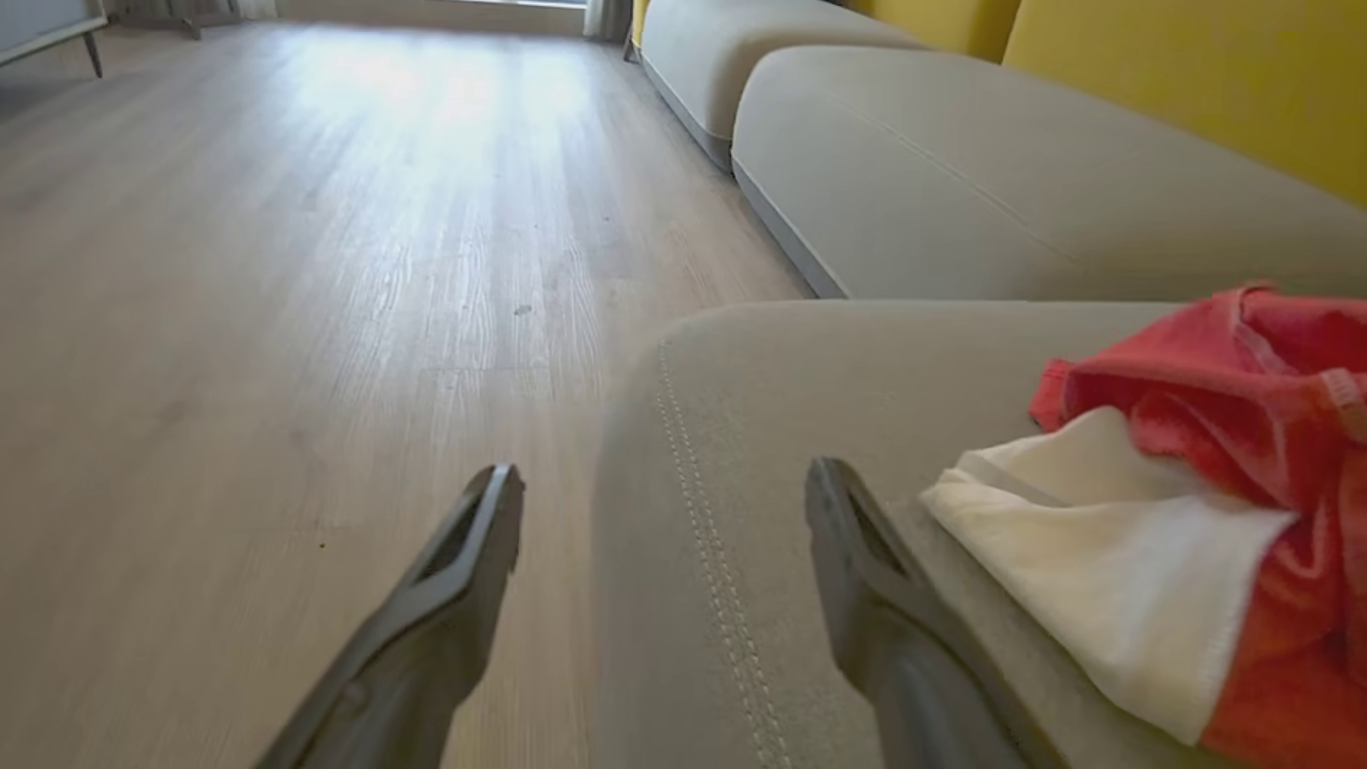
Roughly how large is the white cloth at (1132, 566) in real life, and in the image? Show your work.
Actual size: about 11.0 cm
Edge pixels: (958, 465), (1239, 629)
Apparent size = sqrt((1239 - 958)^2 + (629 - 465)^2) = 325 px
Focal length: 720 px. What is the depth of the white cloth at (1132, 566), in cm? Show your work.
Depth = focal length * actual size / apparent size = 720 * 11.0 / 325 = 24.4 cm
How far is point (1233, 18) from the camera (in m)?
1.039
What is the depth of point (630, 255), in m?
1.342
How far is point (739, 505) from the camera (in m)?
0.327
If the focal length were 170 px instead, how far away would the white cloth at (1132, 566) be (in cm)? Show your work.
Depth = focal length * actual size / apparent size = 170 * 11.0 / 325 = 5.8 cm
